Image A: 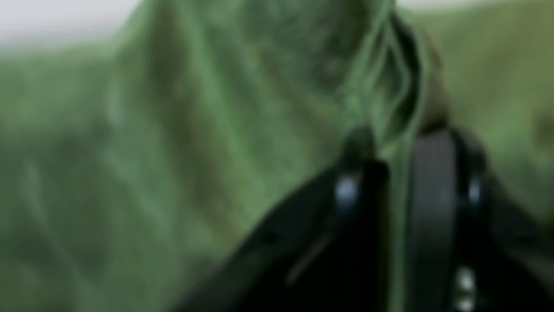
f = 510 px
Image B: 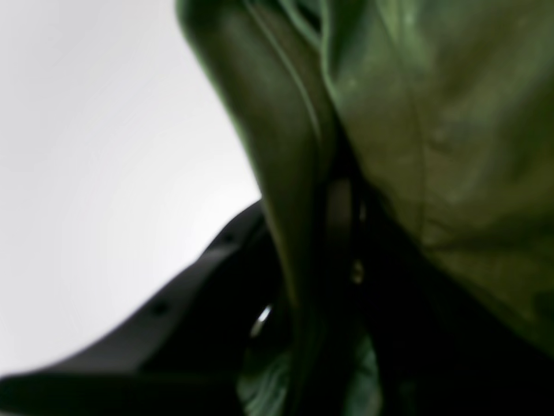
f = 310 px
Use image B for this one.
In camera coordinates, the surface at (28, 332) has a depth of 18.5 centimeters.
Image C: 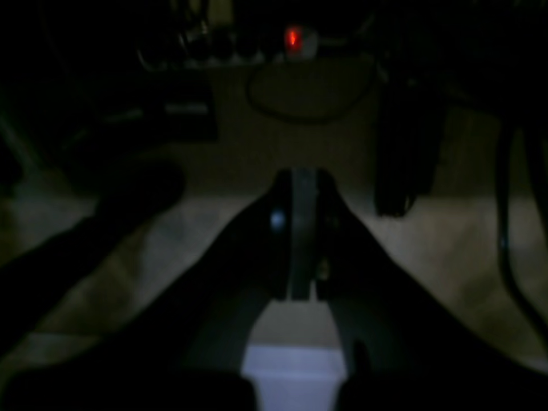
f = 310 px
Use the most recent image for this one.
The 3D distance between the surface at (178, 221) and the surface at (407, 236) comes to 56.0 centimeters.
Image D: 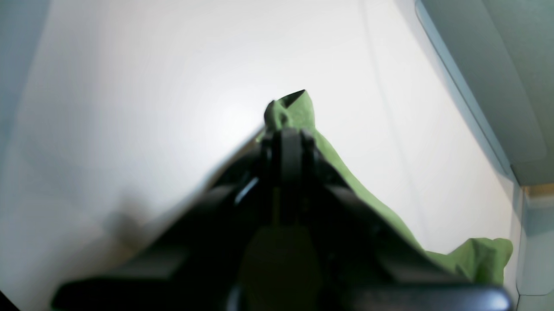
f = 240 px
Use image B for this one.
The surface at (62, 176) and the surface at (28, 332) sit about 10.1 centimeters from each other.
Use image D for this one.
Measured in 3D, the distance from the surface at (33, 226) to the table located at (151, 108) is 10.8 centimeters.
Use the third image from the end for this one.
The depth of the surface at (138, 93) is 12.1 centimeters.
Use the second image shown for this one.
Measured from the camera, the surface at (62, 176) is 14.6 centimeters away.
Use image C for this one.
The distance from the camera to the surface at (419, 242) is 72.7 centimeters.
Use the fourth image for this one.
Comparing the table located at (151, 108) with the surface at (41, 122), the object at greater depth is the table located at (151, 108).
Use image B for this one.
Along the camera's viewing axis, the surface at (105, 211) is 14.2 centimeters out.
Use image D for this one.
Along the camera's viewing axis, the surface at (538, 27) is 44.2 centimeters out.
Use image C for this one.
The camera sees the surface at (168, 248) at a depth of 84.3 centimeters.
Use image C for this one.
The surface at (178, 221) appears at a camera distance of 79.2 centimeters.
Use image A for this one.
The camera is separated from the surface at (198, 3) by 15.7 centimeters.
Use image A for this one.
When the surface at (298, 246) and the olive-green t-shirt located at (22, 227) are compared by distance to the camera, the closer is the surface at (298, 246).
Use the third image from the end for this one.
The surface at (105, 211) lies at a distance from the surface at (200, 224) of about 4.6 centimeters.
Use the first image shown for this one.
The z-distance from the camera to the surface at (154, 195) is 13.9 centimeters.
